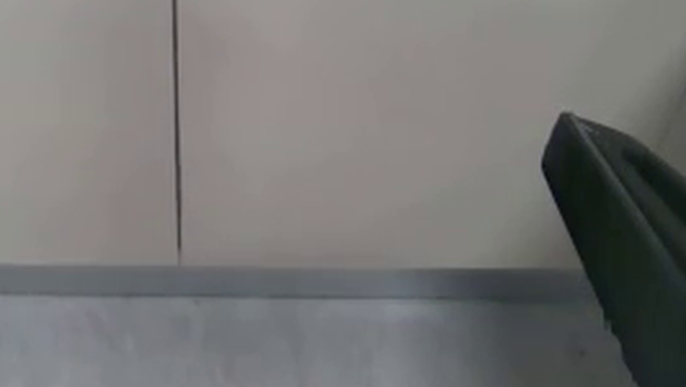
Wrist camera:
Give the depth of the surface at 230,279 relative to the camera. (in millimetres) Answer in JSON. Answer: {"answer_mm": 959}
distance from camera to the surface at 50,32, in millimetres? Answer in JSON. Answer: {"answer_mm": 629}
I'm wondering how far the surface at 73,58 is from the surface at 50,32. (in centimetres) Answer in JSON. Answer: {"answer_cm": 3.0}
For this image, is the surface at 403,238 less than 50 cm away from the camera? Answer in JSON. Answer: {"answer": false}
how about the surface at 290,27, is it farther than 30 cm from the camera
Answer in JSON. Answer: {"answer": true}
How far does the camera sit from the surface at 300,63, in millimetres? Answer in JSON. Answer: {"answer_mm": 685}
